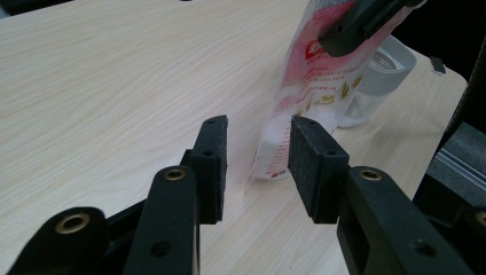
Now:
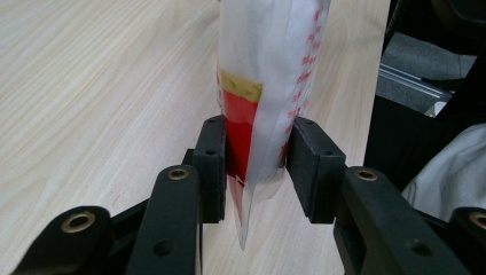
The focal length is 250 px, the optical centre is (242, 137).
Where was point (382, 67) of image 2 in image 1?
[443, 153]
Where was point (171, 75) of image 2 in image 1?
[267, 110]
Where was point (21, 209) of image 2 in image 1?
[156, 169]
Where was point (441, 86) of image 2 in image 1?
out of view
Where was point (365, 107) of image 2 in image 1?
[413, 179]
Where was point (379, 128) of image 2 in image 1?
[424, 205]
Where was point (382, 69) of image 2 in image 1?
[443, 155]
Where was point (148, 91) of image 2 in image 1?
[249, 117]
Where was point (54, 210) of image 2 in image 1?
hidden
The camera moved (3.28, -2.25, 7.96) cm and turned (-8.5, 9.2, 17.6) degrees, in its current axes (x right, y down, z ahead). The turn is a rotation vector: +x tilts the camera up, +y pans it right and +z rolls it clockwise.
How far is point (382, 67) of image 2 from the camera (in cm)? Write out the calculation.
Same point in image 1: (443, 153)
Lens distortion: small
Without the rotation = (443, 153) rotated by (8.5, -9.2, -17.6) degrees = (378, 66)
Disparity in x = 378 − 382 = -4 px, too small to triangulate
Depth ≈ 122.6 cm
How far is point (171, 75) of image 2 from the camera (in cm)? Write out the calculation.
Same point in image 1: (267, 110)
Lens distortion: small
Without the rotation = (267, 110) rotated by (8.5, -9.2, -17.6) degrees = (212, 72)
Disparity in x = 212 − 171 = 41 px
Pixels from centre = 212 − 242 = -30 px
Depth = (focal length × move right − pixels from centre × move ahead) / disparity = (250 × 3.28 − (-30) × 7.96) / 41 = (820 − (-238.8)) / 41 = 1058.8 / 41 = 25.8 cm
